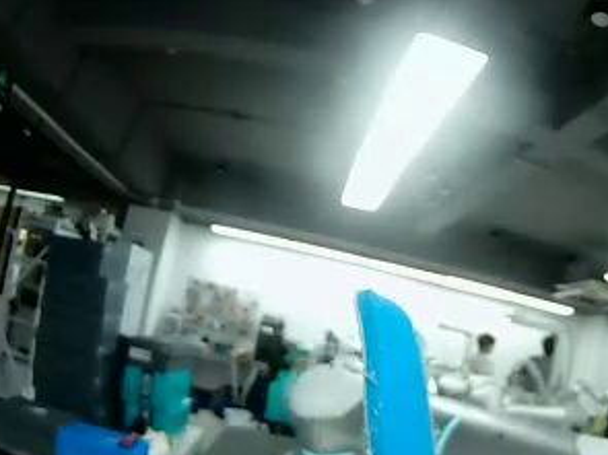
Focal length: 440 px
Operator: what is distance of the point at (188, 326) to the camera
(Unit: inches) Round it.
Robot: 232 in
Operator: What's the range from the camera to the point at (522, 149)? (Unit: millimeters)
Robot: 2723 mm
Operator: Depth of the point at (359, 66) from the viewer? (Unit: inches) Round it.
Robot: 105 in
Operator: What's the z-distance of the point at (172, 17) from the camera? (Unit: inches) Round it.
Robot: 105 in
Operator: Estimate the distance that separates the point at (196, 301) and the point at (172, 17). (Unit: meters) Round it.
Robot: 4.15 m
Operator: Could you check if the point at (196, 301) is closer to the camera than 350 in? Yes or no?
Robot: yes
